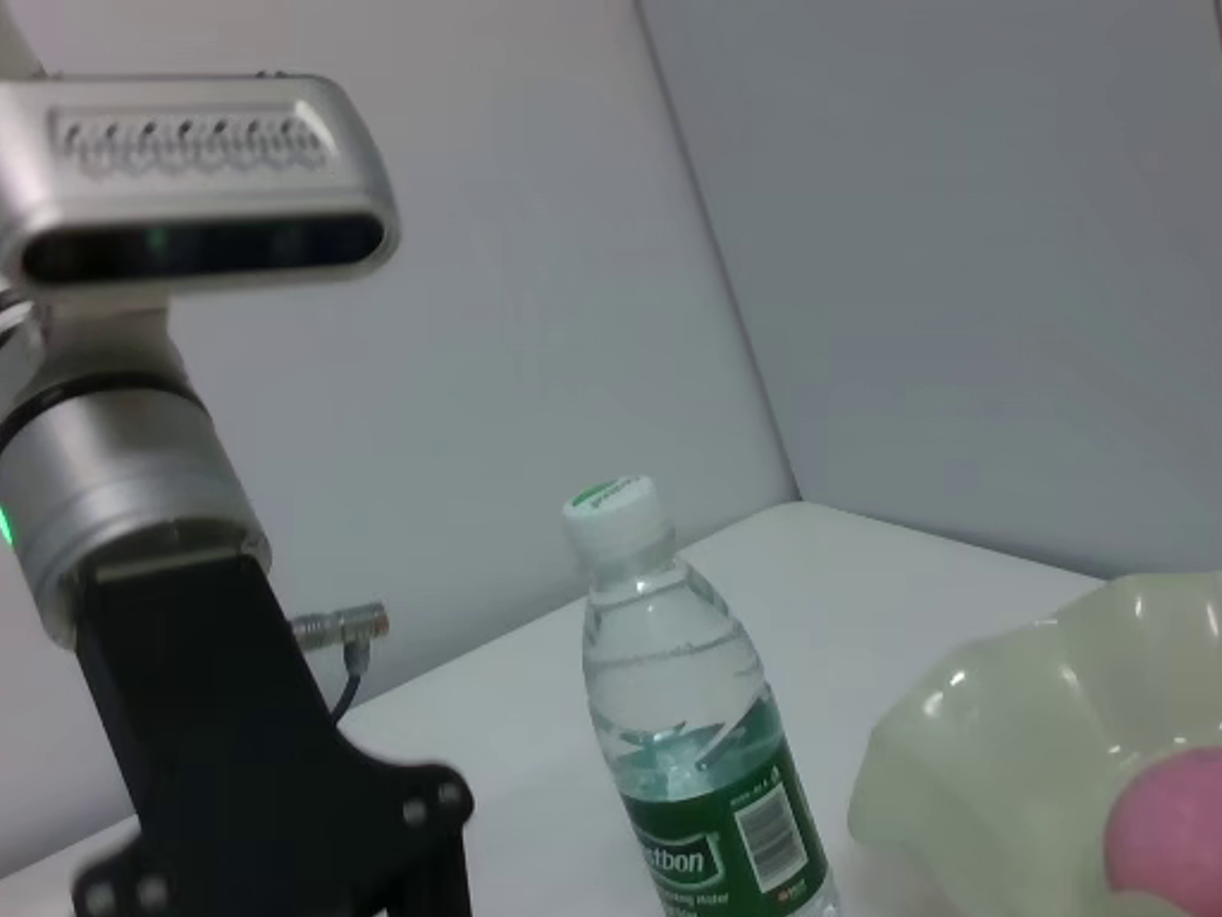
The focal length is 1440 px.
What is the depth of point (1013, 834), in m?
0.511
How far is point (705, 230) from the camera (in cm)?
89.5
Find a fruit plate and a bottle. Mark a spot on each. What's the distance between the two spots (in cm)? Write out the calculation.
Fruit plate: pixel (994, 774), depth ≈ 52.4 cm
Bottle: pixel (681, 703), depth ≈ 45.7 cm
Gap in the image plane ≈ 12.0 cm
Depth gap = 52.4 - 45.7 = 6.7 cm
Straight-line distance = √(gap in the image plane² + depth gap²) = √(12.0² + 6.7²) = 13.7 cm
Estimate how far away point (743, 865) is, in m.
0.469
